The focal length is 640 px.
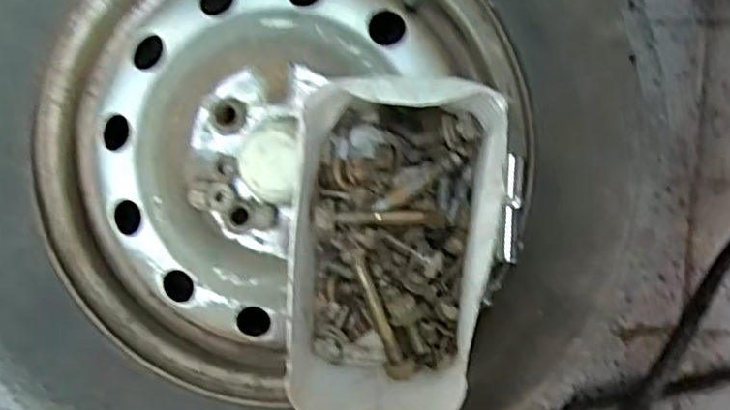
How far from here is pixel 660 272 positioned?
639 millimetres

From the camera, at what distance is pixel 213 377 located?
519 millimetres

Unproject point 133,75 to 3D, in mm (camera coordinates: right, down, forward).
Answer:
(-177, -98, 509)

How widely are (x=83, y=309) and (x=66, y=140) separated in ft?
0.446

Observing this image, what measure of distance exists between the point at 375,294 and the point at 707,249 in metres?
0.374

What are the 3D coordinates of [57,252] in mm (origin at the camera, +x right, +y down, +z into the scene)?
(-242, 39, 517)

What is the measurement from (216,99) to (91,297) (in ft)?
0.615

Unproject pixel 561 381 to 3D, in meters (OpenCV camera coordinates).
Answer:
(0.155, 0.140, 0.495)

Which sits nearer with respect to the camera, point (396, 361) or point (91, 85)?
point (396, 361)

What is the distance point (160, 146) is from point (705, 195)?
51.3 centimetres

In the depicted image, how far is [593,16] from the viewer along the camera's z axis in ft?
1.527

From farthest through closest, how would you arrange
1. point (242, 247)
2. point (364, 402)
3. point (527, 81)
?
point (242, 247)
point (527, 81)
point (364, 402)

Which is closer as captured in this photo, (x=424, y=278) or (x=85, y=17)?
(x=424, y=278)

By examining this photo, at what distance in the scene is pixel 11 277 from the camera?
0.508 meters

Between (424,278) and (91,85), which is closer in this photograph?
(424,278)

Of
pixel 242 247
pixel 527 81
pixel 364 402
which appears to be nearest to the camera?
pixel 364 402

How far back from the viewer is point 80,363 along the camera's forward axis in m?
0.507

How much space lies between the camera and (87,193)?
1.794 feet

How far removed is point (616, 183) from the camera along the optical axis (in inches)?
18.41

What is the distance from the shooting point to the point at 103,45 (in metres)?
0.535

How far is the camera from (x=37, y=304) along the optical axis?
0.509 m

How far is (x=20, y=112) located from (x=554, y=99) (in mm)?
400

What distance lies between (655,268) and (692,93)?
0.581 feet
